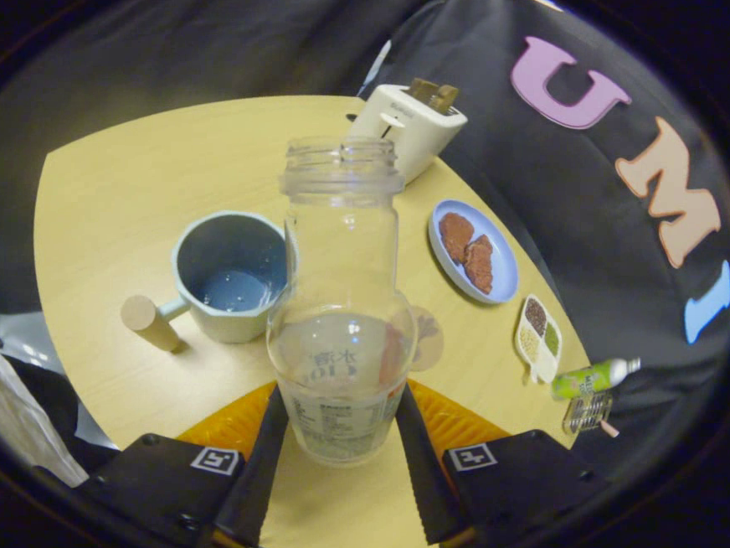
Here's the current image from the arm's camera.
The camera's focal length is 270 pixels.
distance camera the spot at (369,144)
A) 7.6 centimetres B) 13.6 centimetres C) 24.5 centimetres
A)
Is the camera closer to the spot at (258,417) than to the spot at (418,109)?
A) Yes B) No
A)
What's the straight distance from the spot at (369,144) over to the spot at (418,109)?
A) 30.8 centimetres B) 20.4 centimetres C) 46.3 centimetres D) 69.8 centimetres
A)
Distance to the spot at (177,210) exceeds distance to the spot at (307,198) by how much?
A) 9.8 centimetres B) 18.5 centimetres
B)
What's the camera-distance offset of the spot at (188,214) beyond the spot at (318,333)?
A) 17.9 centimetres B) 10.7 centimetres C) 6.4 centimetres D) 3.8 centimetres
A)
